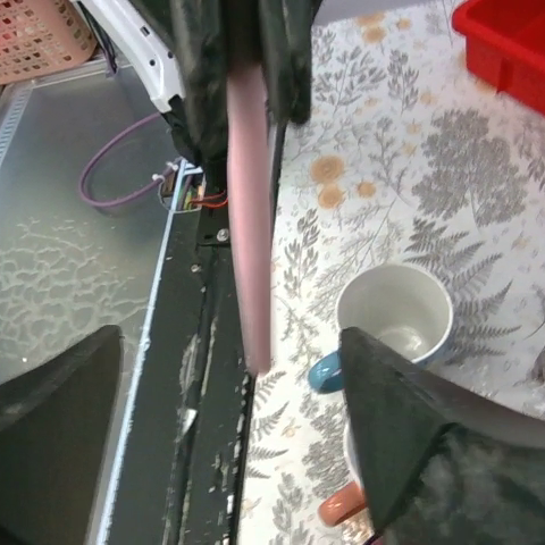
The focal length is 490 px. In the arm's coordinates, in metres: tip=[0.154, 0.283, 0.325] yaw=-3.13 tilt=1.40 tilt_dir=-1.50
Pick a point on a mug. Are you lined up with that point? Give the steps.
Mug: at (393, 303)
Where the gripper would land if lowered straight down: (361, 477)
Gap right in the image ≈ 0.049 m
Gap up in the image ≈ 0.126 m
Image right, in the arm's axes = (cos(yaw), sin(yaw)) = (cos(-3.13), sin(-3.13)) = (-1.000, -0.012)
Image up, in the arm's axes = (-sin(yaw), cos(yaw)) = (0.012, -1.000)
Move = gap right * image right + gap up * image up = 0.049 * (-1.000, -0.012) + 0.126 * (0.012, -1.000) = (-0.047, -0.127) m
Goal = tip + move = (0.154, 0.283) + (-0.047, -0.127) = (0.107, 0.156) m
Length of the move = sqrt((-0.047)^2 + (-0.127)^2) = 0.135 m
Lined up (within 0.02 m)? 0.135 >= 0.02, so no
